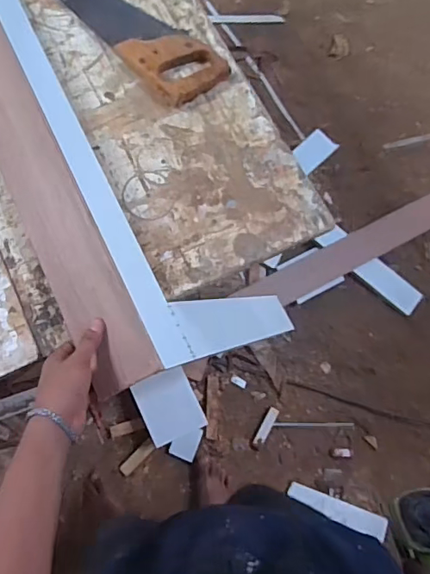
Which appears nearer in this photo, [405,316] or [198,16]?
[198,16]

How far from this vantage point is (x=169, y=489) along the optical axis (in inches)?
52.72

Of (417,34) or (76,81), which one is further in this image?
(417,34)

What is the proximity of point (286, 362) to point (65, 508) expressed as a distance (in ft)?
2.415

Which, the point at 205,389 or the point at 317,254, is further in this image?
the point at 317,254

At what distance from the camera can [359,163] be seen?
1.731m

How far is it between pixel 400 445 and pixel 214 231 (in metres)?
1.096

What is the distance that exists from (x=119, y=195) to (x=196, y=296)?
0.834 m

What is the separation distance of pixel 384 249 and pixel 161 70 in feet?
3.564

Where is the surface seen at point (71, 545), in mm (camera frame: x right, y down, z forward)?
(-382, 682, 1281)

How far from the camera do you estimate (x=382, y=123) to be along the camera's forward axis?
1.740m

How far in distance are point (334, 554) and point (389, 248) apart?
1272mm

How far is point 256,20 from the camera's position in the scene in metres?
1.858

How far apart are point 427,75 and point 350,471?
4.425 ft

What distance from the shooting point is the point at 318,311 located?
5.085 ft

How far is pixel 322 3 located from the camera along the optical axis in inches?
75.07

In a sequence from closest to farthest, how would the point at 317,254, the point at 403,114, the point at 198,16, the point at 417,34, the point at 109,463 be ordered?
the point at 198,16 < the point at 109,463 < the point at 317,254 < the point at 403,114 < the point at 417,34

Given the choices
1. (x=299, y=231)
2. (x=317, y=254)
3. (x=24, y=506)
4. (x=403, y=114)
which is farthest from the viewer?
(x=403, y=114)

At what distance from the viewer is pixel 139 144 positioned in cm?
72.4

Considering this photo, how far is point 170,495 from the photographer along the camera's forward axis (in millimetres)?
1337

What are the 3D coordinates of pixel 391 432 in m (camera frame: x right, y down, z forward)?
(0.480, 0.408, 1.529)

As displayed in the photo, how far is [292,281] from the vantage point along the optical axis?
153.9 centimetres

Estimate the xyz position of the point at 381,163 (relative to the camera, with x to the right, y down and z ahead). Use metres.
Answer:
(0.521, -0.401, 1.754)
